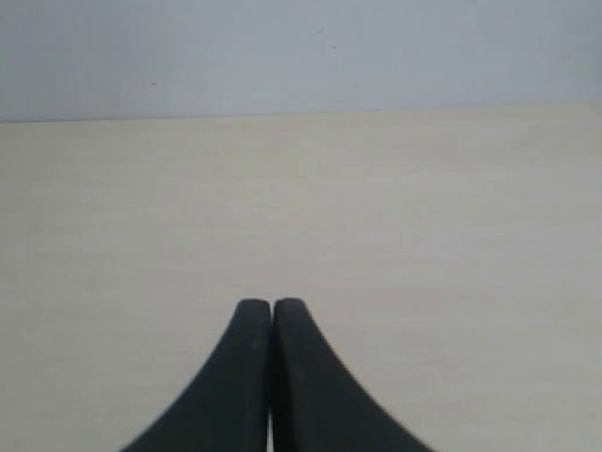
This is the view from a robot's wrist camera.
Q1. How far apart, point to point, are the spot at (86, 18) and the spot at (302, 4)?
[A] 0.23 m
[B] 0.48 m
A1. [A]

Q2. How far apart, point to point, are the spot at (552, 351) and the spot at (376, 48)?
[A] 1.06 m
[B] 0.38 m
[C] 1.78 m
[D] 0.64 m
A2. [B]

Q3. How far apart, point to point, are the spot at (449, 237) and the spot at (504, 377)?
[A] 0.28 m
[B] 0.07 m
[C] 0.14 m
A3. [C]

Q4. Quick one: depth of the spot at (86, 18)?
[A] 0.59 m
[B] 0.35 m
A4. [A]

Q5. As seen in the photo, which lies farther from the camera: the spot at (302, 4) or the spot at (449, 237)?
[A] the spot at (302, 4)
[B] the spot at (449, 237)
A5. [A]

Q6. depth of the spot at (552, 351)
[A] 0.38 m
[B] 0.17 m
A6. [A]

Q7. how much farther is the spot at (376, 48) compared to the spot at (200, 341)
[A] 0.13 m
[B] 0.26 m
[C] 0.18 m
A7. [B]

